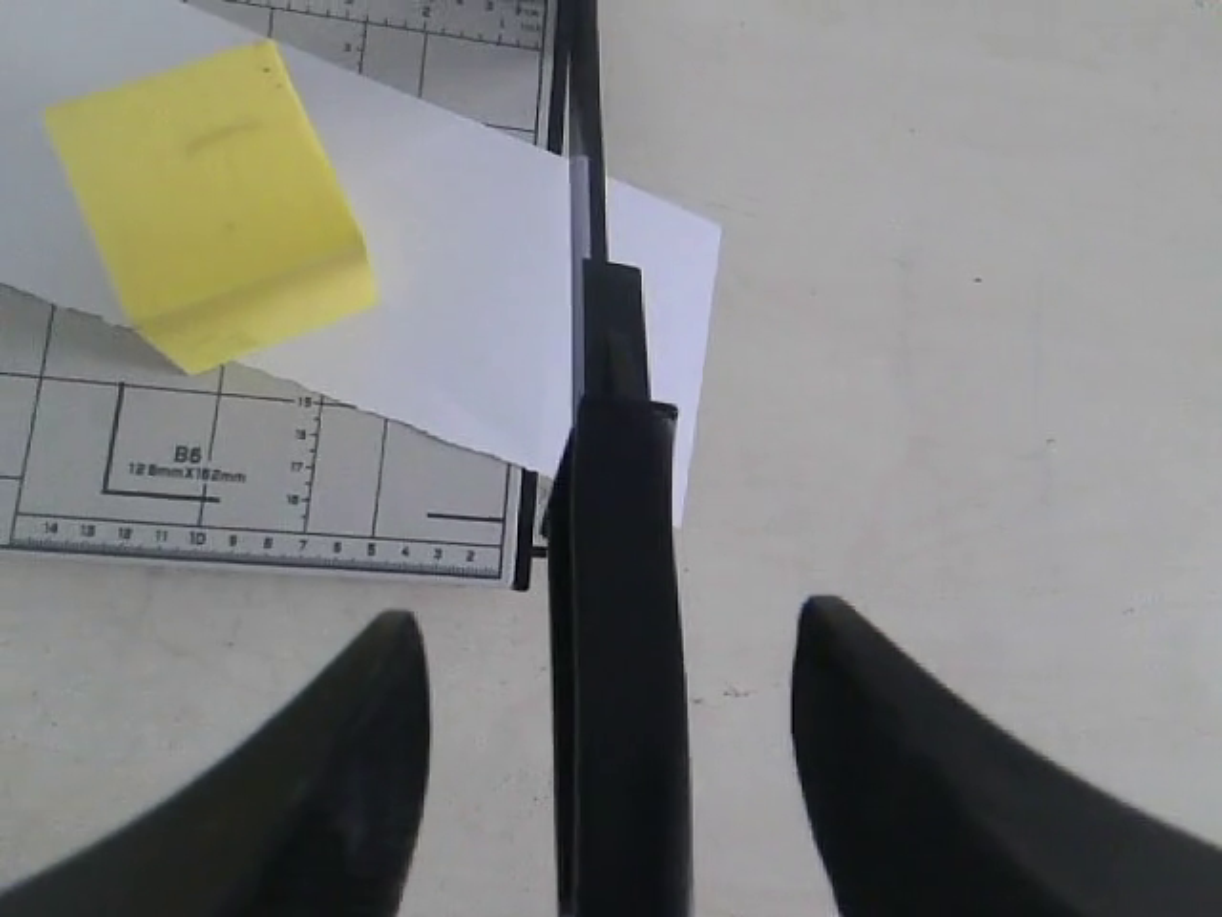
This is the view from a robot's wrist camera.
> The yellow cube width in inches?
2.3
> please estimate depth for the yellow cube
[inches]
9.5
